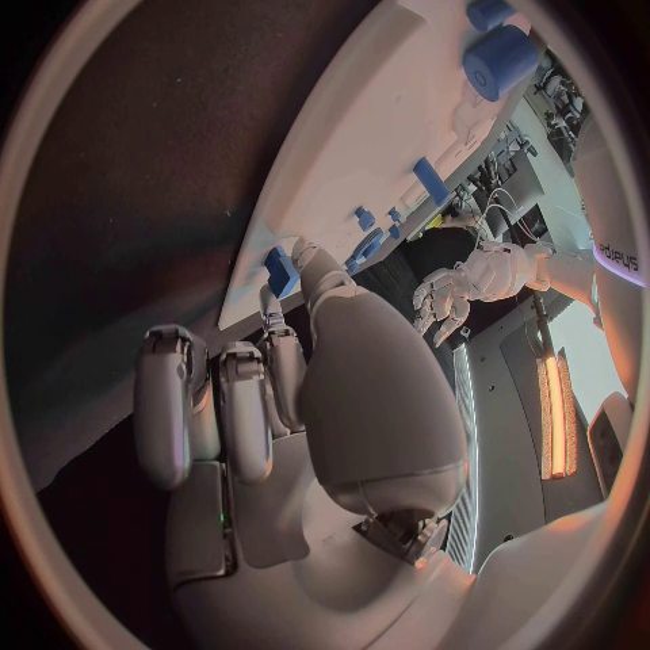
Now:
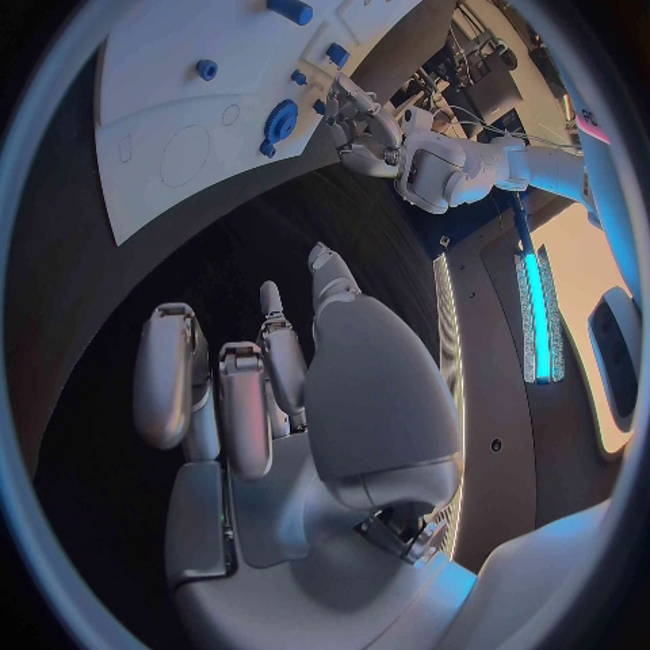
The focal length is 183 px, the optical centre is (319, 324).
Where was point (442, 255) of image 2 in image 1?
[462, 345]
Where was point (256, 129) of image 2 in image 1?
[348, 254]
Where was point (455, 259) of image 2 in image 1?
[476, 351]
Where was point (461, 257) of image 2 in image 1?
[481, 349]
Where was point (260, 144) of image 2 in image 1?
[344, 263]
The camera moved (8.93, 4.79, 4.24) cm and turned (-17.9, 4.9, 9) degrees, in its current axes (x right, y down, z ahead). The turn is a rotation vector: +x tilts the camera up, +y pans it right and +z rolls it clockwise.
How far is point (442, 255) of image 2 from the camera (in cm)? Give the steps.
In image 1: (462, 345)
Lens distortion: too large to triangulate
Depth by eye ~ 261.9 cm
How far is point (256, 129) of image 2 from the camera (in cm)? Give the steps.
In image 1: (348, 254)
Lens distortion: too large to triangulate
Depth by eye ~ 19.0 cm
